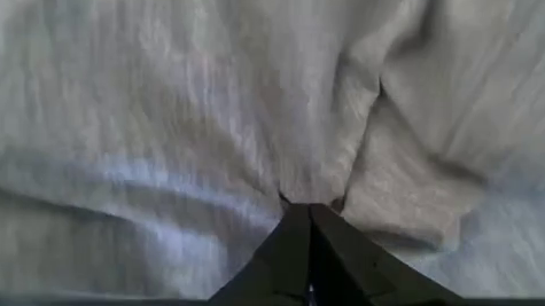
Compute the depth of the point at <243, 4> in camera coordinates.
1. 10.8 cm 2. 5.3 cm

1

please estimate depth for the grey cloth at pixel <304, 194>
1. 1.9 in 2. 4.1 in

2

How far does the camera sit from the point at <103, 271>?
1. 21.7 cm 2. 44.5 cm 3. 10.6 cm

3

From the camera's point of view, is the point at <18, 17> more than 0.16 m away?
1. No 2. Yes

1

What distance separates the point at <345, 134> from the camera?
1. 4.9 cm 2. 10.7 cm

2

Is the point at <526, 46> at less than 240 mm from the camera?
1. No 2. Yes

2

